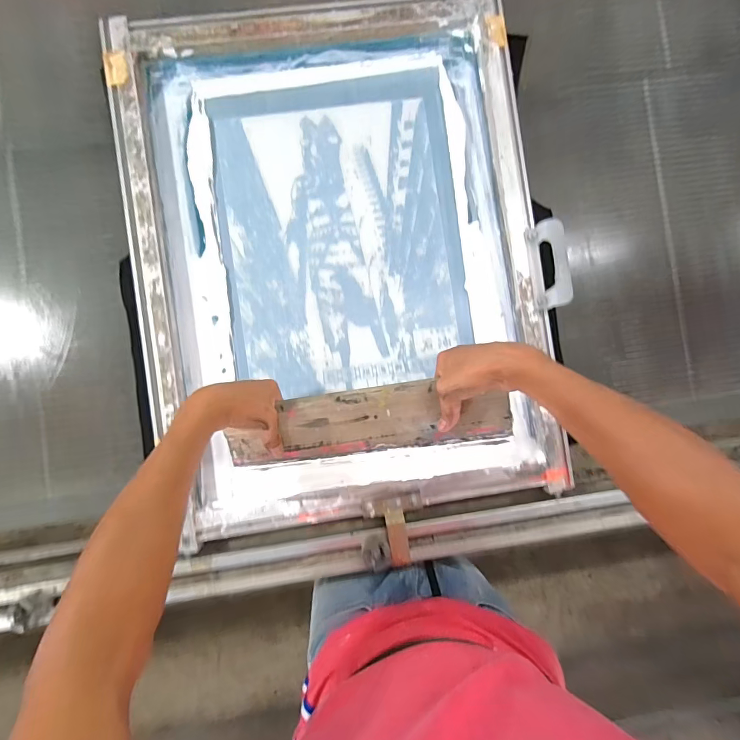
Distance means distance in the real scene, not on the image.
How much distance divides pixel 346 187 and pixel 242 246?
0.175 meters

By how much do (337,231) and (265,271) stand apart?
0.120 metres

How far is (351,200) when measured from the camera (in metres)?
0.599

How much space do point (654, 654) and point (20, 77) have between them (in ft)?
6.590

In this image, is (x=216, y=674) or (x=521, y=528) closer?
(x=521, y=528)

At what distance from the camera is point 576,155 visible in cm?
62.9

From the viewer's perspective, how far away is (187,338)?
0.584 metres

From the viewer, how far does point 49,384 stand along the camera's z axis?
1.900 feet

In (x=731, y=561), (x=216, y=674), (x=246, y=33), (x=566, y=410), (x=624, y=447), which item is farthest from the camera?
(x=216, y=674)

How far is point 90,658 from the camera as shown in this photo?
0.945 feet

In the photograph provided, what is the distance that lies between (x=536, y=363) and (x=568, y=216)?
0.361 m

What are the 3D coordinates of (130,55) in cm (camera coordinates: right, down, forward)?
(-33.1, -43.5, 56.4)

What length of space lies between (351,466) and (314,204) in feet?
1.232

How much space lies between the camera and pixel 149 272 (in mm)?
559

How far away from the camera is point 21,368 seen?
576 millimetres

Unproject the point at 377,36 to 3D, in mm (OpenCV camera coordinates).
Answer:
(12, -482, 588)

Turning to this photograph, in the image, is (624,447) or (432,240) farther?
(432,240)

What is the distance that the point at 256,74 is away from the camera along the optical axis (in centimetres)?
59.1

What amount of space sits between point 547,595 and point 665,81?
4.391 ft

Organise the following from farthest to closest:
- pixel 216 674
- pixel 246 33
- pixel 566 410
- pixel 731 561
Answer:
1. pixel 216 674
2. pixel 246 33
3. pixel 566 410
4. pixel 731 561

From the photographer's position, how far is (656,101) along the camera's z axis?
2.011ft

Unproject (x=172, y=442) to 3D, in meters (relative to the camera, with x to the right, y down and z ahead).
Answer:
(-0.190, 0.070, 0.398)

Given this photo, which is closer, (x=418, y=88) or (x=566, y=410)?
(x=566, y=410)
